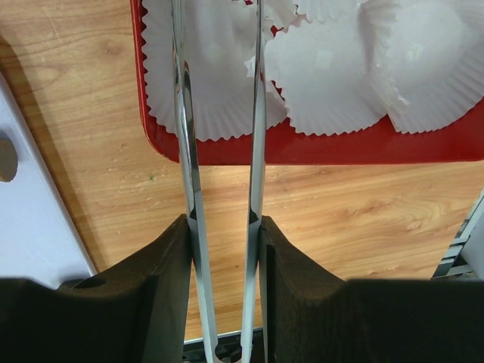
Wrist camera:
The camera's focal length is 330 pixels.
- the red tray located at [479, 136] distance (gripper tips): 14.3 cm.
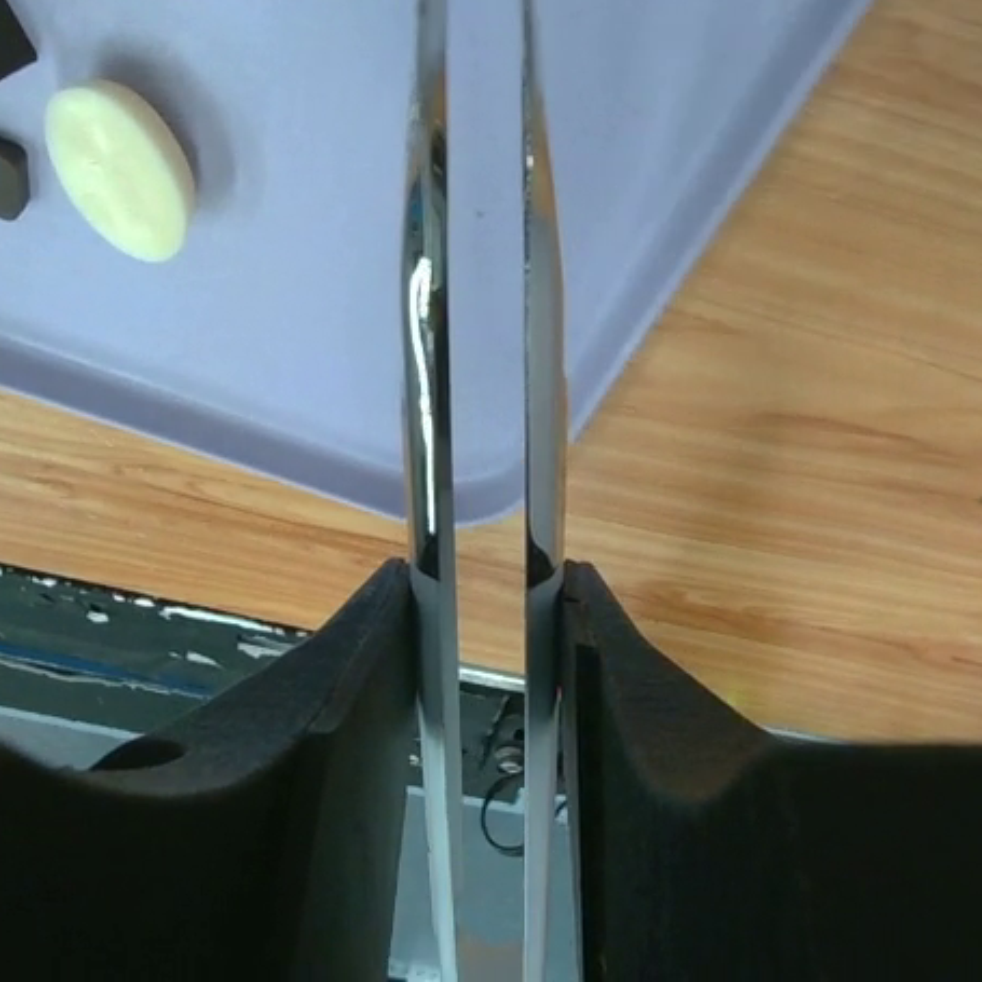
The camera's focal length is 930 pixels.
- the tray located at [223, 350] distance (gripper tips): 13.6 cm.
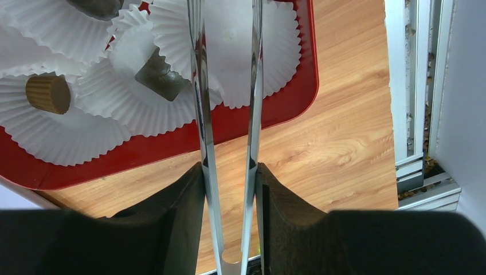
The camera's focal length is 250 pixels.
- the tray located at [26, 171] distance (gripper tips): 12.7 cm.
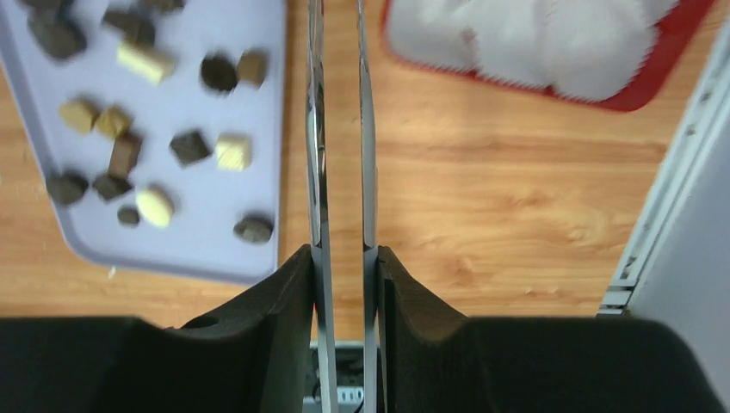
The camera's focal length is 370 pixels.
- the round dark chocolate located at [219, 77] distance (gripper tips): 19.9 cm.
